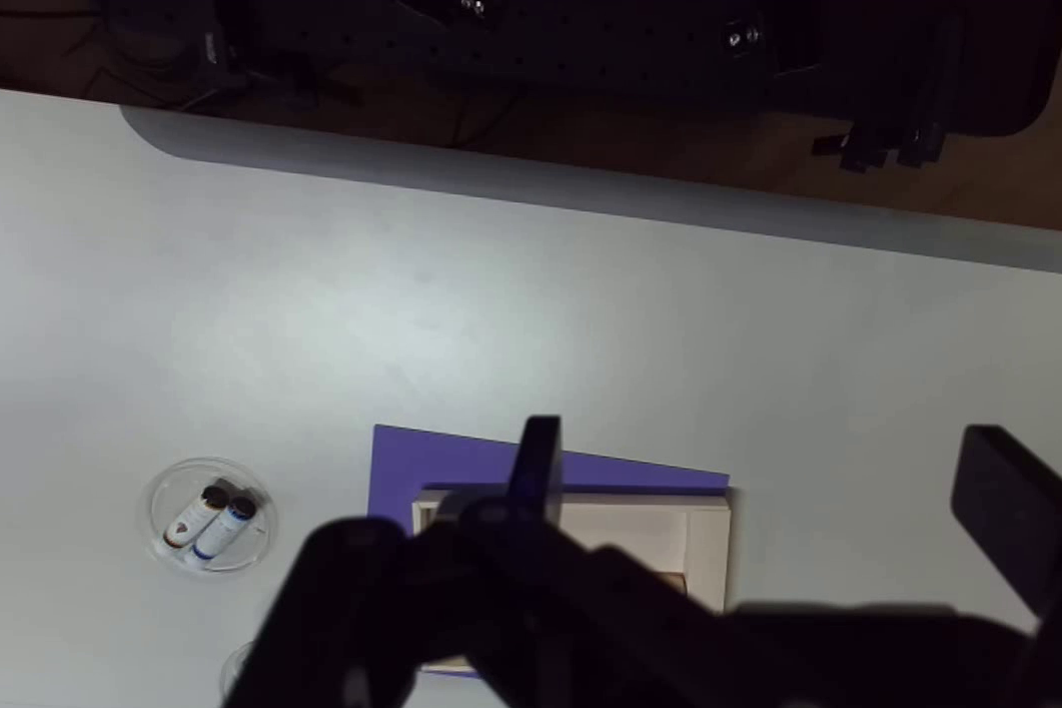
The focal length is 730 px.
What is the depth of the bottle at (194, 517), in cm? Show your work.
Actual size ≈ 6.9 cm
Edges: (169, 545), (222, 489)
Size in the image = √((222 − 169)² + (545 − 489)²) = 77 px
Distance = focal length × actual size ÷ size in the image = 730 × 6.9 ÷ 77 = 65.4 cm
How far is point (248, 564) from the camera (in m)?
0.700
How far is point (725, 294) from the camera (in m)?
0.636
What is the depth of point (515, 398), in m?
0.658
